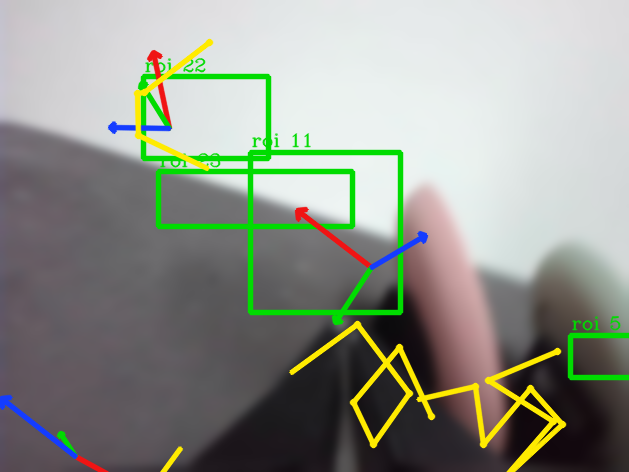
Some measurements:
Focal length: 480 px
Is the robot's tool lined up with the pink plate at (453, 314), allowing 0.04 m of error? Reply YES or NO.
NO.

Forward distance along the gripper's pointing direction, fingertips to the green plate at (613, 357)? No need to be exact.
0.17 m.

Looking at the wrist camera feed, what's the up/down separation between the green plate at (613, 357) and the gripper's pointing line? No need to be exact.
0.13 m down.

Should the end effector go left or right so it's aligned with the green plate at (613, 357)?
Right.

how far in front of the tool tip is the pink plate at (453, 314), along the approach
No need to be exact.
0.14 m.

